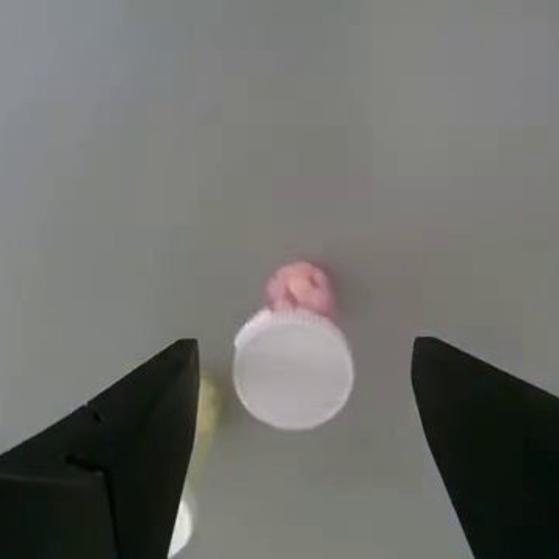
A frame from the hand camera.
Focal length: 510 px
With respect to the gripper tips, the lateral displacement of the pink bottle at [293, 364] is 0.6 centimeters to the left.
